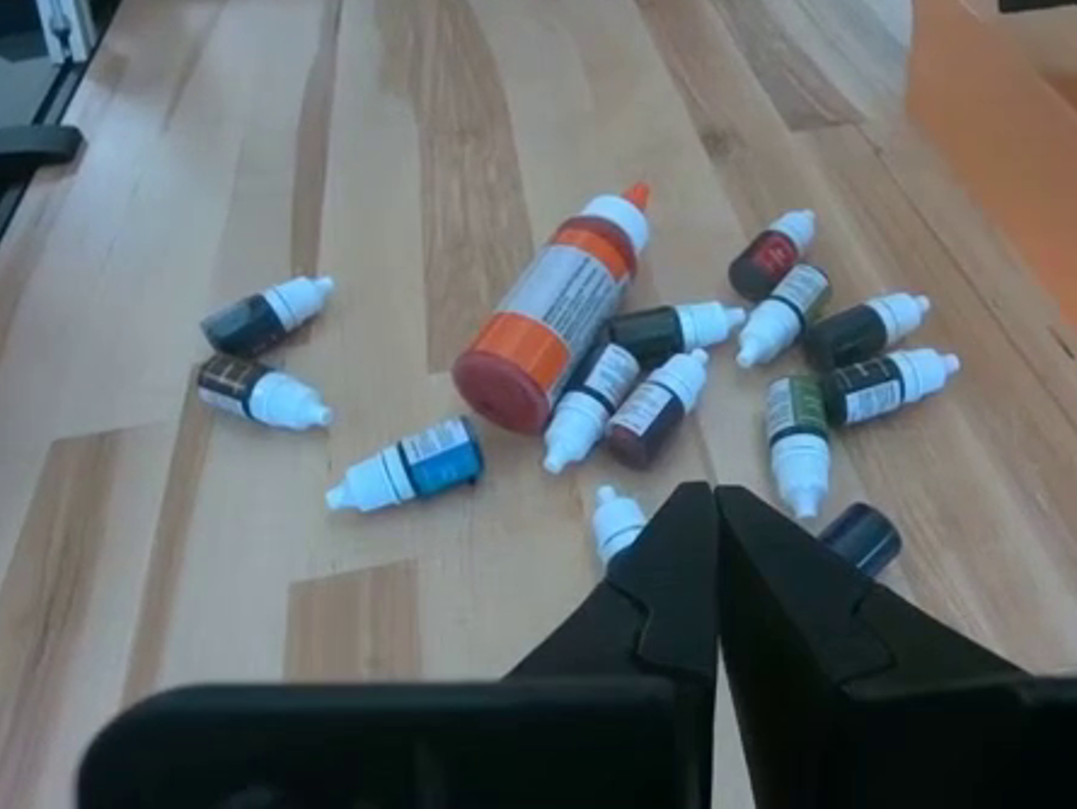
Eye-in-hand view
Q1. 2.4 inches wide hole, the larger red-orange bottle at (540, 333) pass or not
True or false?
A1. True.

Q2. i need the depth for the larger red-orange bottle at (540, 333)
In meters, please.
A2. That's 0.254 meters.

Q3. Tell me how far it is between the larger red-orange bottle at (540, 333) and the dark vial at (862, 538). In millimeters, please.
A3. The distance is about 116 millimeters.

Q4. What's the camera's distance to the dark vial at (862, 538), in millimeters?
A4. 218 millimeters or so.

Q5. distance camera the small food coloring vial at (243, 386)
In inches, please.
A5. 10.3 inches from the camera.

